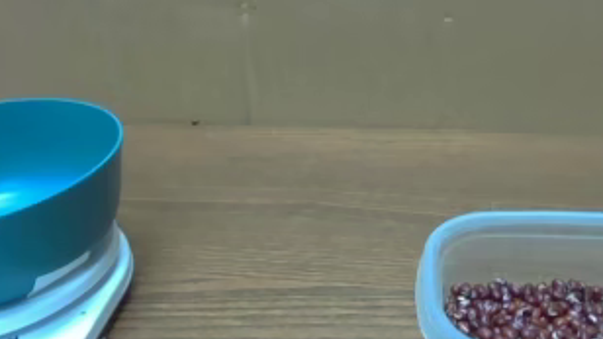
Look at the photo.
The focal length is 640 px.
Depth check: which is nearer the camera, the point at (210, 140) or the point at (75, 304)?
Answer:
The point at (75, 304)
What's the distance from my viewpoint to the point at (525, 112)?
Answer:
59.4cm
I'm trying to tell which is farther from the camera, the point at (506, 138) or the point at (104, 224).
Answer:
The point at (506, 138)
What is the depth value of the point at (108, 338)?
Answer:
38.3cm
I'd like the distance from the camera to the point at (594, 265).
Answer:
33.7cm
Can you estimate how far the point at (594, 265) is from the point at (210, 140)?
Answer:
38.7cm
